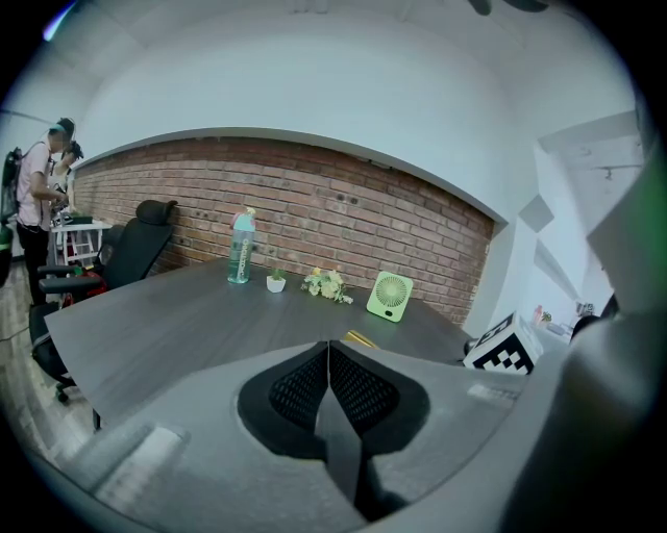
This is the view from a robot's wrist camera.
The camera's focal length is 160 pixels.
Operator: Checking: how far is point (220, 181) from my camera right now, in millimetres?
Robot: 723 millimetres.
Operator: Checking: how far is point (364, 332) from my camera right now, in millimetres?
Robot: 427 millimetres.
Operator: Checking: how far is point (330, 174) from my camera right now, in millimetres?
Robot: 760 millimetres.
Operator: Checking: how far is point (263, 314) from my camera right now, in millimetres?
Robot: 391 millimetres.
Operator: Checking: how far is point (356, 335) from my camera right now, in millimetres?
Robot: 271 millimetres.
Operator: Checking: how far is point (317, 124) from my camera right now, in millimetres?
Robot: 583 millimetres.
